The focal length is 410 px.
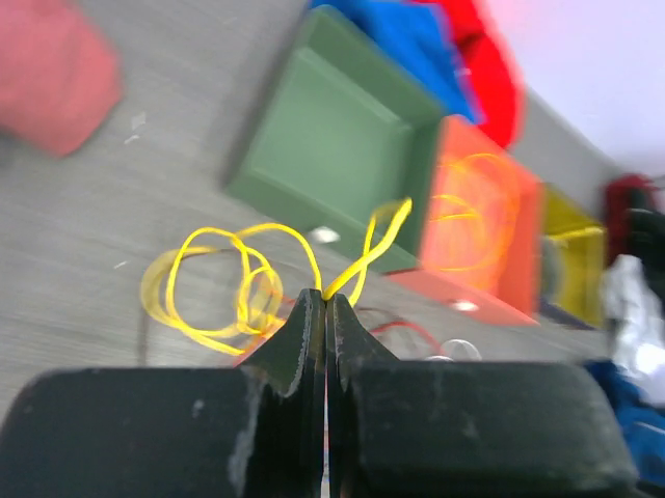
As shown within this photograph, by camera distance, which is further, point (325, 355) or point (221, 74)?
point (221, 74)

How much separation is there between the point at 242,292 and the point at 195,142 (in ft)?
0.445

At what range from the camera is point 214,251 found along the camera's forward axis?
34.5cm

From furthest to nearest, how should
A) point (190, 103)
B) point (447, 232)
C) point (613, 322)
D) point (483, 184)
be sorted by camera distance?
point (613, 322) → point (483, 184) → point (447, 232) → point (190, 103)

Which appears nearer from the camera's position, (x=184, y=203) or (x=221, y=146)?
(x=184, y=203)

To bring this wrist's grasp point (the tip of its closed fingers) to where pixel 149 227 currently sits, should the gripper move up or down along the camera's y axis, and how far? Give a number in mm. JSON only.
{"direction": "up", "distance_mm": 37}

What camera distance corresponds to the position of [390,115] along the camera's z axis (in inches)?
19.09

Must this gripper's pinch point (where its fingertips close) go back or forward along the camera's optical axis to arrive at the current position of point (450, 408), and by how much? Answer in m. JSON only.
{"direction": "back", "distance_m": 0.117}

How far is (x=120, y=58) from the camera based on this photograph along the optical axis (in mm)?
329

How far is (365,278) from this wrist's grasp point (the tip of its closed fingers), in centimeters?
28.2

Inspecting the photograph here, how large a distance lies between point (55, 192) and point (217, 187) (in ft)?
0.391

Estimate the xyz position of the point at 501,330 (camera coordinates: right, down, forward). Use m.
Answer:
(0.223, 0.105, 0.539)

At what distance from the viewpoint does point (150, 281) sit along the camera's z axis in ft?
1.025

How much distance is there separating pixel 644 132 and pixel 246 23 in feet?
2.370

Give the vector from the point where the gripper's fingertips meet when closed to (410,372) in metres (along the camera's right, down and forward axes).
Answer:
(0.010, -0.008, -0.115)

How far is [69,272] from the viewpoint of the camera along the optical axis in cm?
28.4

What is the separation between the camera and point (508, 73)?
551mm

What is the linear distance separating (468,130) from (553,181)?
0.979ft

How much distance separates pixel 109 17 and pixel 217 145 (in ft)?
0.428

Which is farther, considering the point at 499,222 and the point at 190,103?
the point at 499,222

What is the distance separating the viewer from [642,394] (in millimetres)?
558

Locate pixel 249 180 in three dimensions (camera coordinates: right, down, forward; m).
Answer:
(-0.065, -0.055, 0.317)

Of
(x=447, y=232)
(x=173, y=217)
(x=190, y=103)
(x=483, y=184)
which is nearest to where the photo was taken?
(x=173, y=217)

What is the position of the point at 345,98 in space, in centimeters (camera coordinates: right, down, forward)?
(1.3, -17.2, 45.5)

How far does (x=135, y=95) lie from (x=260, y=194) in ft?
0.426

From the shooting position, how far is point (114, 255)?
11.90 inches

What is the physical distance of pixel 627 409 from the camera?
0.538 metres
